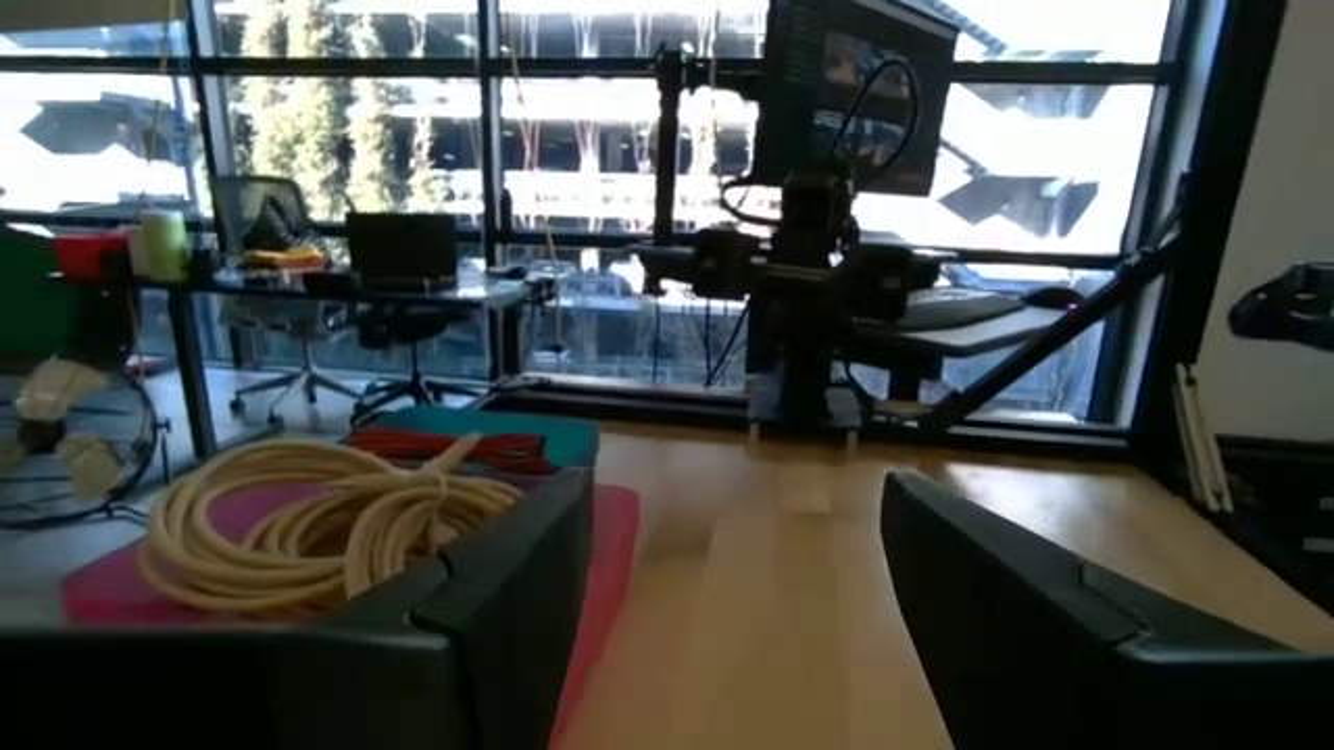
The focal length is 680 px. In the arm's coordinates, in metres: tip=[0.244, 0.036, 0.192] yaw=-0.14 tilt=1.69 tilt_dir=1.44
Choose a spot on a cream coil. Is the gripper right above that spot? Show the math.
Cream coil: pixel (313, 519)
Where the gripper would land: below the image
Offset right in the image ≈ -0.220 m
Offset up in the image ≈ 0.272 m
Image right, in the arm's axes = (cos(yaw), sin(yaw)) = (cos(-0.14), sin(-0.14)) = (0.990, -0.140)
Image up, in the arm's axes = (-sin(yaw), cos(yaw)) = (0.140, 0.990)
Move = offset right · image right + offset up · image up = -0.220 · (0.990, -0.140) + 0.272 · (0.140, 0.990) = (-0.180, 0.300) m
Target = tip + move = (0.244, 0.036) + (-0.180, 0.300) = (0.064, 0.336) m
Length of the move = √((-0.180)² + 0.300²) = 0.350 m
Lined up (within 0.02 m)? 0.350 ≥ 0.02, so no
